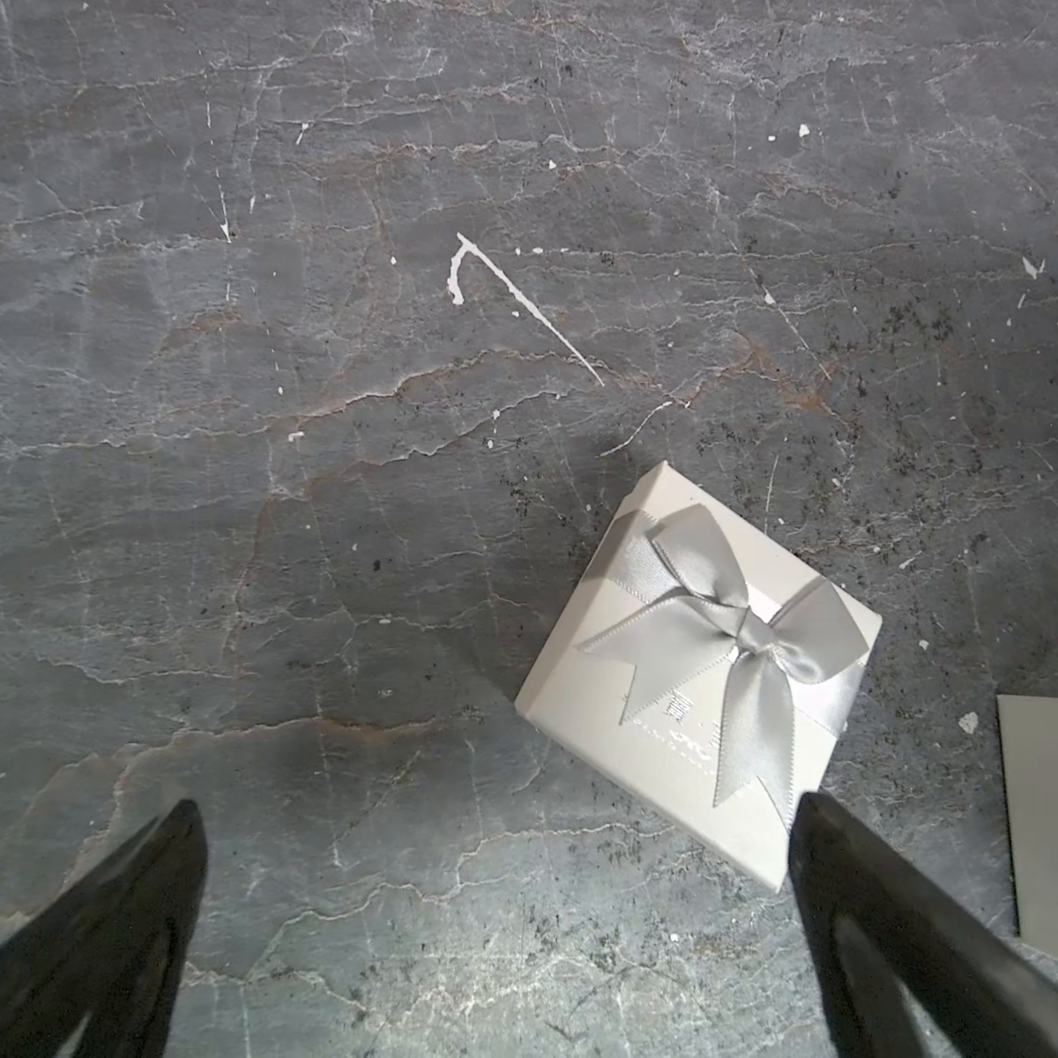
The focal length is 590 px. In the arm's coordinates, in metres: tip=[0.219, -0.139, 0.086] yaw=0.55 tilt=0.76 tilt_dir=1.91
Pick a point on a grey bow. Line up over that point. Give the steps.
Grey bow: at (668, 560)
Spot straight below the gripper: (447, 770)
Error right in the picture ≈ 0.053 m
Error up in the picture ≈ 0.052 m
Picture right, in the arm's axes = (cos(yaw), sin(yaw)) = (cos(0.55), sin(0.55)) = (0.853, 0.523)
Picture up, in the arm's axes = (-sin(yaw), cos(yaw)) = (-0.523, 0.853)
Move = error right × picture right + error up × picture up = 0.053 × (0.853, 0.523) + 0.052 × (-0.523, 0.853) = (0.018, 0.072) m
Target = tip + move = (0.219, -0.139) + (0.018, 0.072) = (0.237, -0.067) m
Distance to move = √(0.018² + 0.072²) = 0.074 m
Lined up to begin with (within 0.02 m)? 0.074 ≥ 0.02, so no
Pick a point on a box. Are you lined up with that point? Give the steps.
Box: at (656, 751)
Spot straight below the gripper: (447, 770)
Error right in the picture ≈ 0.048 m
Error up in the picture ≈ 0.008 m
Picture right, in the arm's axes = (cos(yaw), sin(yaw)) = (cos(0.55), sin(0.55)) = (0.853, 0.523)
Picture up, in the arm's axes = (-sin(yaw), cos(yaw)) = (-0.523, 0.853)
Move = error right × picture right + error up × picture up = 0.048 × (0.853, 0.523) + 0.008 × (-0.523, 0.853) = (0.037, 0.032) m
Target = tip + move = (0.219, -0.139) + (0.037, 0.032) = (0.256, -0.107) m
Distance to move = √(0.037² + 0.032²) = 0.049 m
Lined up (within 0.02 m)? 0.049 ≥ 0.02, so no
